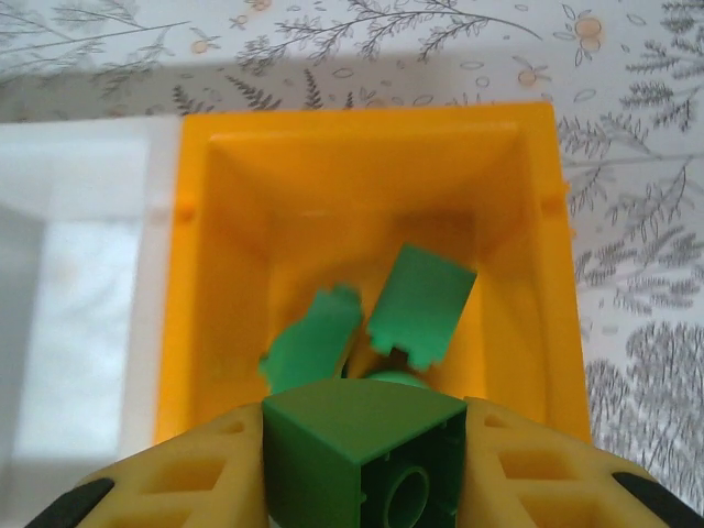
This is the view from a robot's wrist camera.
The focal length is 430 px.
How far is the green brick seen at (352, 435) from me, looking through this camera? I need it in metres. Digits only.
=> 0.072
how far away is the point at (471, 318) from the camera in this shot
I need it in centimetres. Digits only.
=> 19.4
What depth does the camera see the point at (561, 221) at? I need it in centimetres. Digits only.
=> 12.6
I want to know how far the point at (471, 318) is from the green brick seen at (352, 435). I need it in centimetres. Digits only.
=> 13.3
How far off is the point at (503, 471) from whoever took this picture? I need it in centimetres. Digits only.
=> 6.4
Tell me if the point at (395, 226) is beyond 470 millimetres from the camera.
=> no
